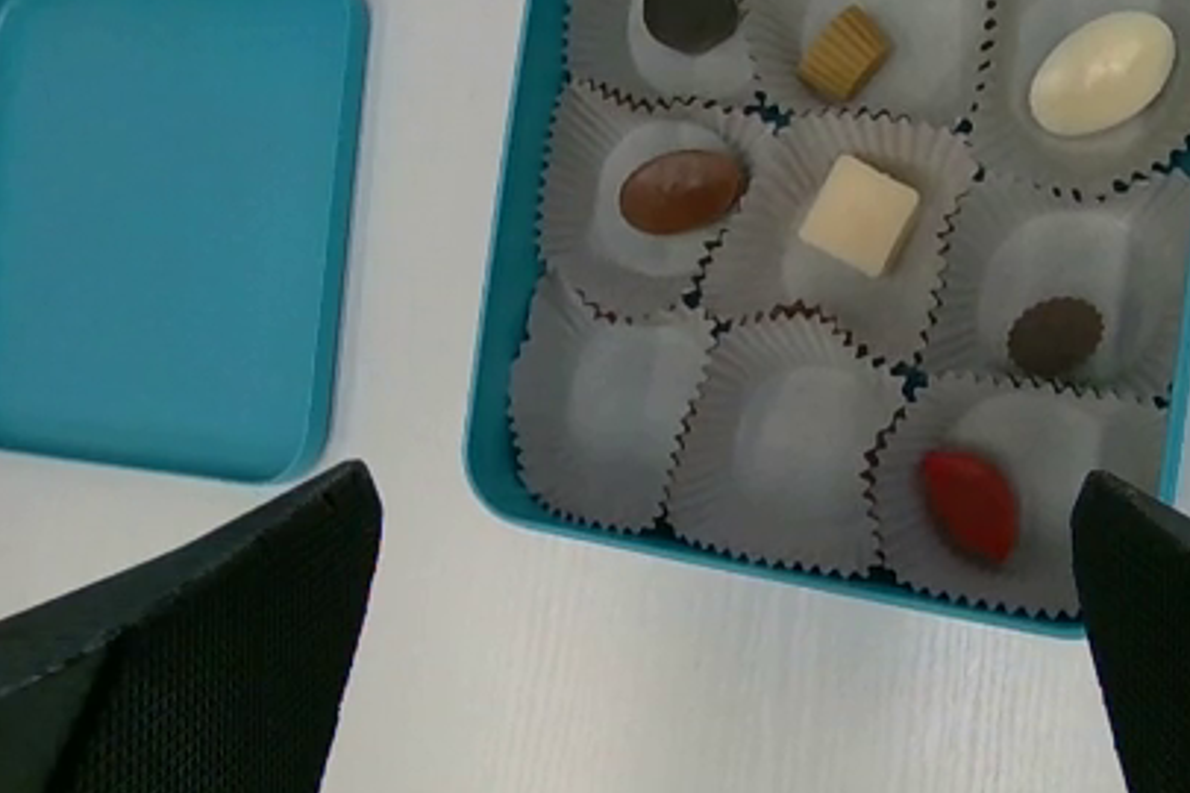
**Ignoring the half of the frame that the cream square is missing from, which half remains to look at, left or right?**
Right.

**To set a sponge in the opposite half of the image from the cream square, should the robot put it in the left or right half?**
Left.

